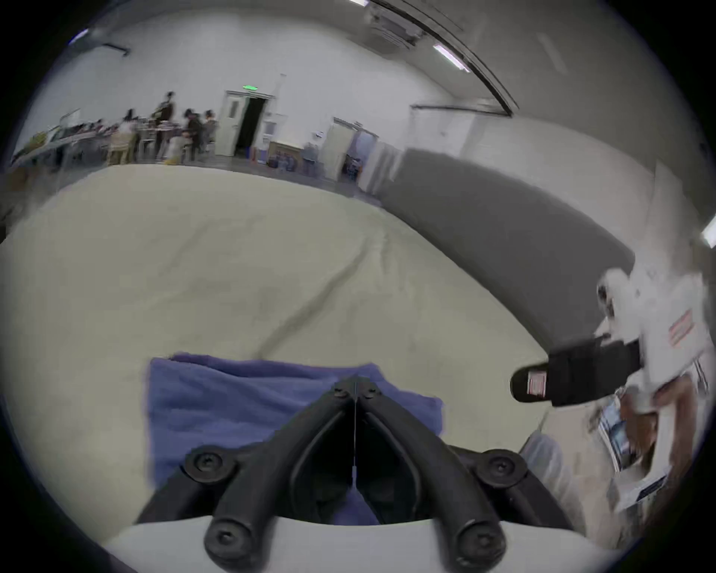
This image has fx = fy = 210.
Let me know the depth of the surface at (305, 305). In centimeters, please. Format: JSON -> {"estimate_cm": 32.2}
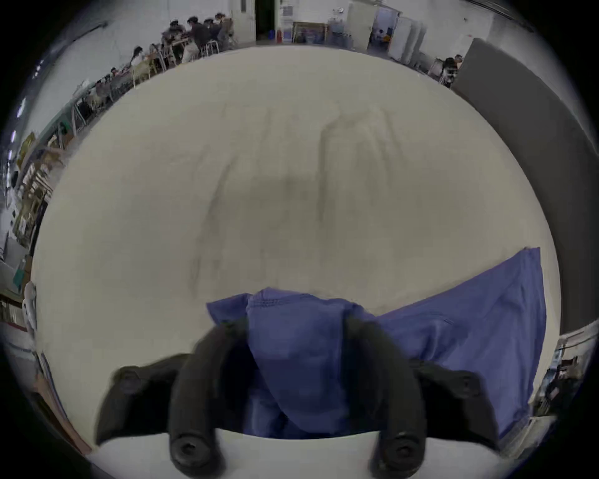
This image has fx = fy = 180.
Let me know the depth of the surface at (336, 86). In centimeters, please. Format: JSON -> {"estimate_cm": 25.8}
